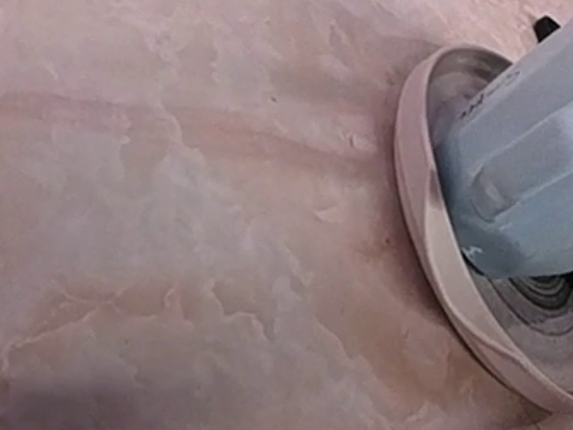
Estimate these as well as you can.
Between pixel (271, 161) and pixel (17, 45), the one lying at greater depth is pixel (271, 161).
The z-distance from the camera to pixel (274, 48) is 24.0cm.
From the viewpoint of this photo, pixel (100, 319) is 15.2cm away.
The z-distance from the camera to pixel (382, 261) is 22.3cm.
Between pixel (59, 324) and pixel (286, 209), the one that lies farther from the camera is pixel (286, 209).
